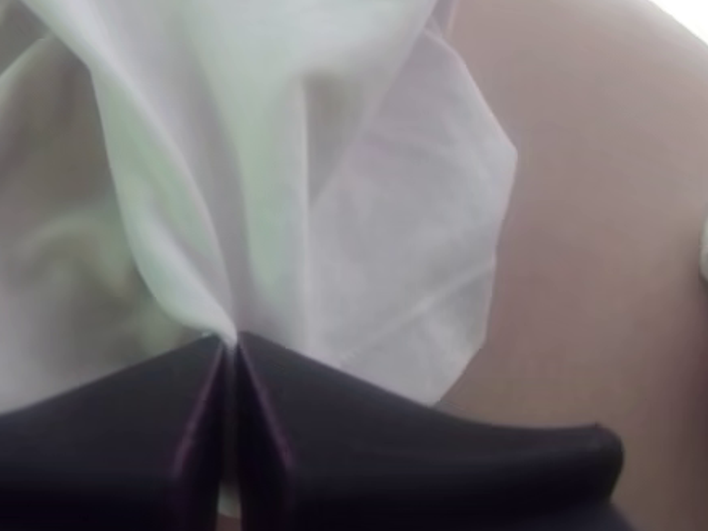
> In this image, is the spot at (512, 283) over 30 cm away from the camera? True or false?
False.
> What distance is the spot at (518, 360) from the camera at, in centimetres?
19.6 cm.
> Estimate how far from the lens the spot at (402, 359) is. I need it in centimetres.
17.6 cm.
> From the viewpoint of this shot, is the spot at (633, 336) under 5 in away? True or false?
False.
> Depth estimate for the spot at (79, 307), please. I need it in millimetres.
154 mm.
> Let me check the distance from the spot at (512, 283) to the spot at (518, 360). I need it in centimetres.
2.9 cm.
